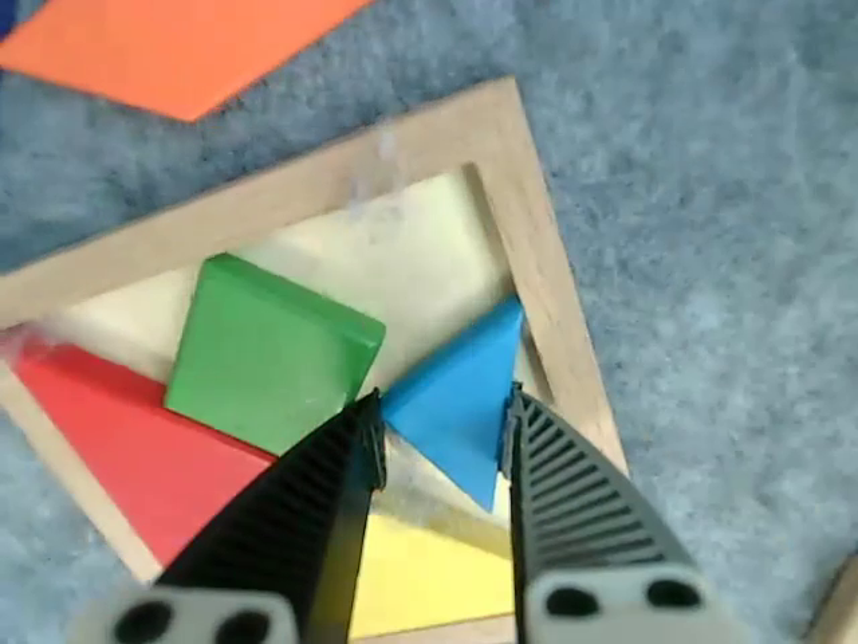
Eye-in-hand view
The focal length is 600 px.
<question>From the camera's view, to catch the dark blue triangle at (x=445, y=408) before it topples sideways into the green square, put the support on its left or right side?
1: right
2: left</question>
<answer>2</answer>
<question>Drawing a vertical divider line midway between the green square and the dark blue triangle at (x=445, y=408), which side of it is the green square on, right or left?
1: right
2: left</question>
<answer>2</answer>
<question>Cropping slivers off the image's upper edge, which object is lost sooner, the red triangle at (x=168, y=468) or the green square?
1: the red triangle
2: the green square</question>
<answer>2</answer>
<question>With y growing downward, would a filter keeping objects whose y is smaller than the y of the red triangle at (x=168, y=468) keep the green square?
1: no
2: yes</question>
<answer>2</answer>
<question>Want the red triangle at (x=168, y=468) closer to the image centre? Push it from which side, right or left?
1: right
2: left</question>
<answer>2</answer>
